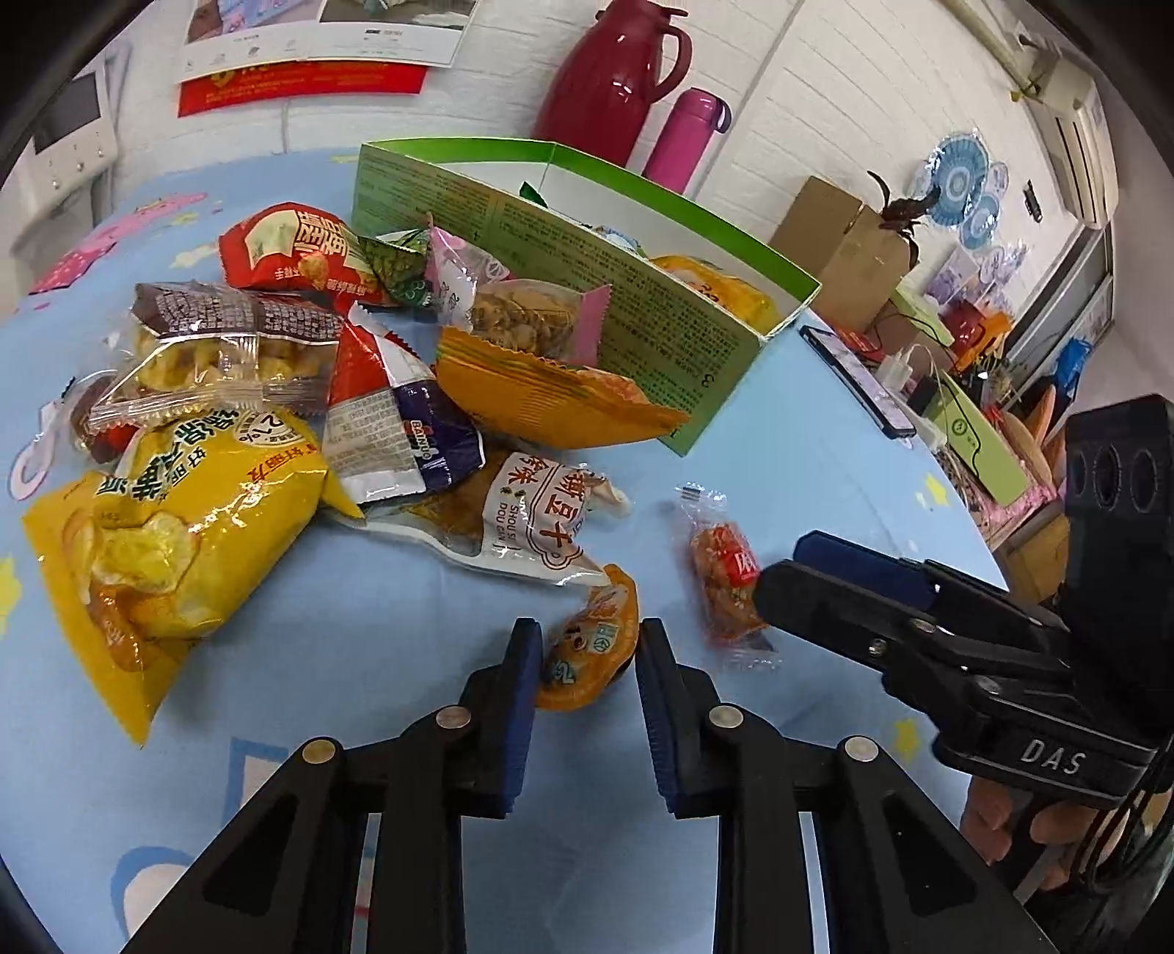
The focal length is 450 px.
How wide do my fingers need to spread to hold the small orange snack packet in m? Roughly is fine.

It measures about 0.02 m.

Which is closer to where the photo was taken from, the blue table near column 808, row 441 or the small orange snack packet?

The small orange snack packet, I think.

